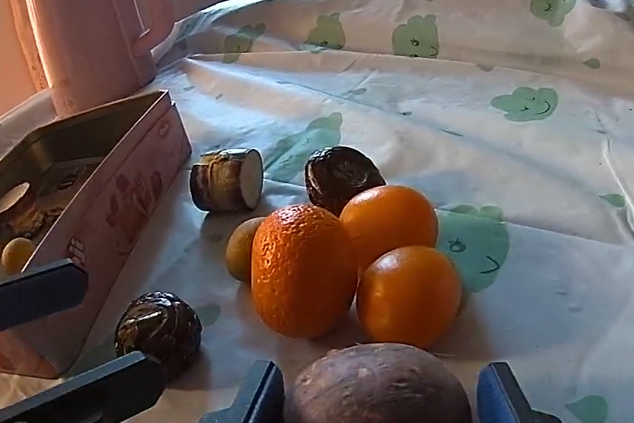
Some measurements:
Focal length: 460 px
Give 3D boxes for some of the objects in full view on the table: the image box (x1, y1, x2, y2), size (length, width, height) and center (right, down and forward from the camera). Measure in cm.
orange fruit: [250, 205, 358, 339]; [3.5, 3.1, 4.2]; [-0.3, 2.6, 15.6] cm

